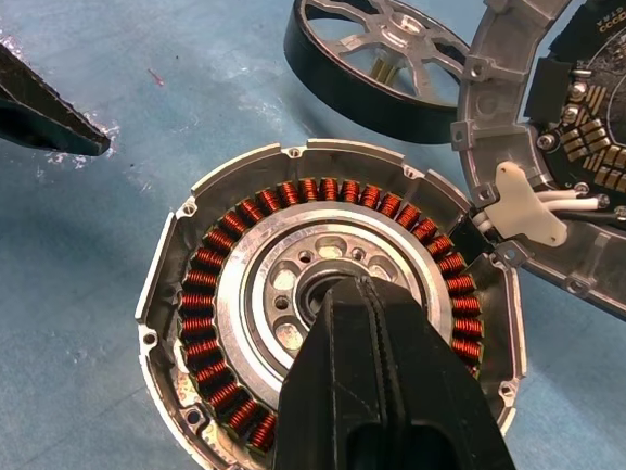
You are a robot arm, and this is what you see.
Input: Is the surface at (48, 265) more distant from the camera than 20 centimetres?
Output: No
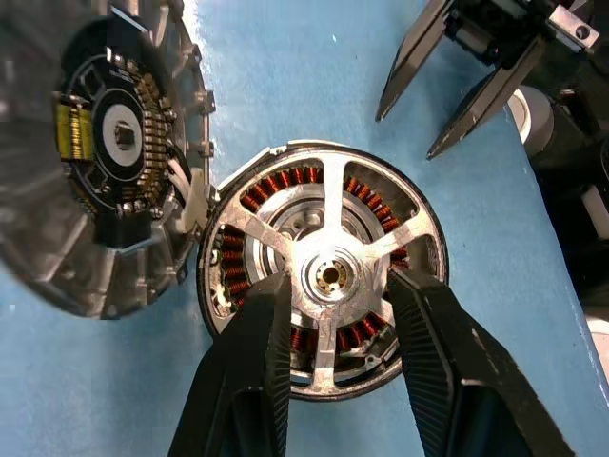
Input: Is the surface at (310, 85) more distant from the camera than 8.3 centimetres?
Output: Yes
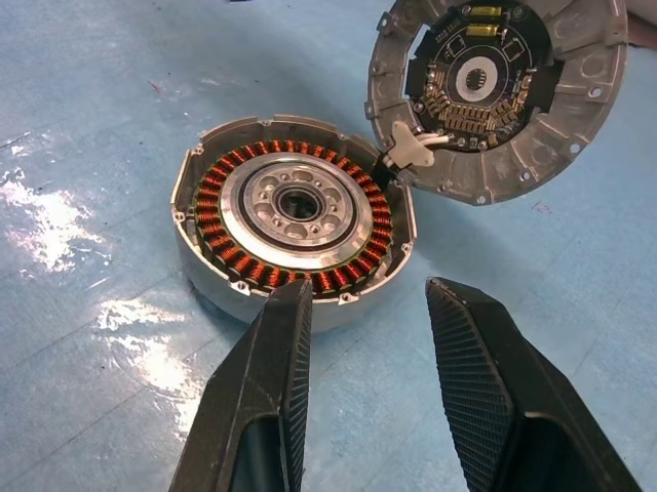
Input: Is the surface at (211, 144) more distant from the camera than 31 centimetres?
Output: No
